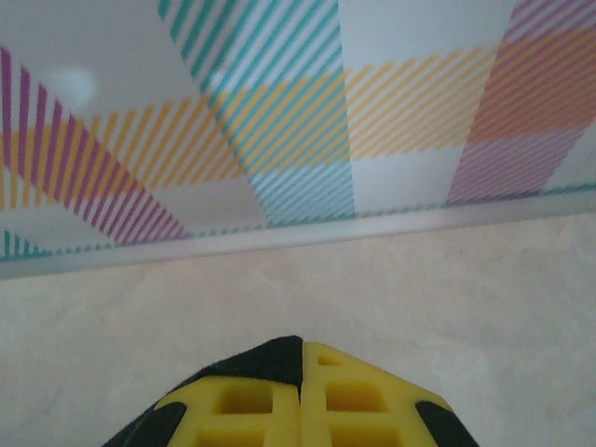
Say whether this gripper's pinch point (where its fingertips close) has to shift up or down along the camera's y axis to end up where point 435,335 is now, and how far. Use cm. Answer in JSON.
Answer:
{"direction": "down", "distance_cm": 5.5}

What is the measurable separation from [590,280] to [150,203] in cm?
37.8

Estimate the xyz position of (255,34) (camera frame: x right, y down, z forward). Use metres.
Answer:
(-0.020, -0.099, 0.190)

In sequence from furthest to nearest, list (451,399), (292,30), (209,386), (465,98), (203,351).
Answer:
(203,351) → (451,399) → (465,98) → (292,30) → (209,386)

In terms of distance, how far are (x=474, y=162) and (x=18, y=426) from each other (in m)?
0.46

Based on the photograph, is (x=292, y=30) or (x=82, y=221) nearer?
(x=292, y=30)

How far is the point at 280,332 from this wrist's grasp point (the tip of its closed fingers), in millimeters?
233

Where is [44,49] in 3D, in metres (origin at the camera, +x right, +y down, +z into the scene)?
(-0.132, -0.092, 0.191)

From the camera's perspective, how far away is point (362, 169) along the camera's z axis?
29.9 centimetres

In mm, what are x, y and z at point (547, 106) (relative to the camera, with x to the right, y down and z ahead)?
(172, -80, 246)

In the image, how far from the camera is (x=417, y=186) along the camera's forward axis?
1.070 ft

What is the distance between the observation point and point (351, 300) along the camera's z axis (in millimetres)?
320

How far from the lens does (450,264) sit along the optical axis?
318mm

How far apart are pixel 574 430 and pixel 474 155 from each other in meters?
0.21

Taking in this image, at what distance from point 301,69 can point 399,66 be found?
5.7 centimetres

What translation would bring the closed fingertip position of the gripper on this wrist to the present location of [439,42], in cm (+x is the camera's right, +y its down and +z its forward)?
(7.8, -13.5, 10.5)

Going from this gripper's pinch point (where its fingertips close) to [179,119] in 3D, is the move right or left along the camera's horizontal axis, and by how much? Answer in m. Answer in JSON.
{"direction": "left", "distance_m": 0.077}

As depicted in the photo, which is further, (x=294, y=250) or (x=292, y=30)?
(x=294, y=250)

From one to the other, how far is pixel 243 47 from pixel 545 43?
167 millimetres

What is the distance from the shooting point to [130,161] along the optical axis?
0.912 feet

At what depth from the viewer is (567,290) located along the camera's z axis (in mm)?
292

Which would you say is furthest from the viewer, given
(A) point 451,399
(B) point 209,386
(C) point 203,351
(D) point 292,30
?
(C) point 203,351

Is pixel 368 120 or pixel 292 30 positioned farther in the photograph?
pixel 368 120

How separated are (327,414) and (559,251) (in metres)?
0.33

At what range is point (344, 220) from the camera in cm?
36.7

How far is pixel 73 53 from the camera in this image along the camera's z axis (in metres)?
0.19

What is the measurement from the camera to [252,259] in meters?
0.35
